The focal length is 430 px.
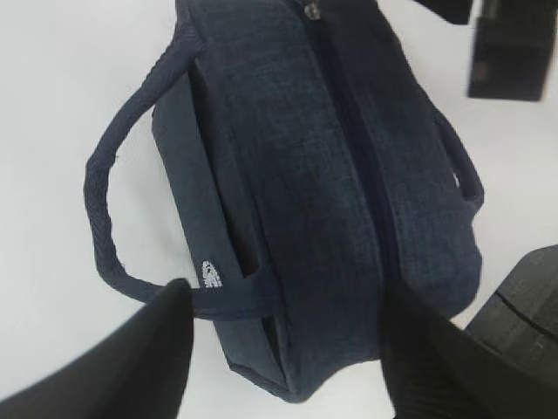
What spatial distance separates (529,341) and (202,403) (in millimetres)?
1539

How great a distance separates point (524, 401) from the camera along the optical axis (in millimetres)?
66

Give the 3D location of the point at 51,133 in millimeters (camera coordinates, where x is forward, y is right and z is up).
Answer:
(330, -177, 49)

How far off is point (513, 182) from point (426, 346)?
0.358 meters

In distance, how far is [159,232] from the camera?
33.5cm

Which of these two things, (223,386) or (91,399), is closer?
(91,399)

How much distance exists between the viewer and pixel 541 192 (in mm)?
396

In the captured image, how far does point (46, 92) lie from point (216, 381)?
25.6 cm

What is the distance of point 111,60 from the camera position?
1.132 ft

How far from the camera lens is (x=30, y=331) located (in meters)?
0.311

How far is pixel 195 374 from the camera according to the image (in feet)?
1.054

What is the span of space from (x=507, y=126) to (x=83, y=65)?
1.228 ft

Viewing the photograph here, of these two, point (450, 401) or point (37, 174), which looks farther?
point (37, 174)

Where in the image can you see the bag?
(296, 174)

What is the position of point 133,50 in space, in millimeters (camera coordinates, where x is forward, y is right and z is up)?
(349, -121, 119)

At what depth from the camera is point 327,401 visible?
334 millimetres

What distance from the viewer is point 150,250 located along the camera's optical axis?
1.092 ft
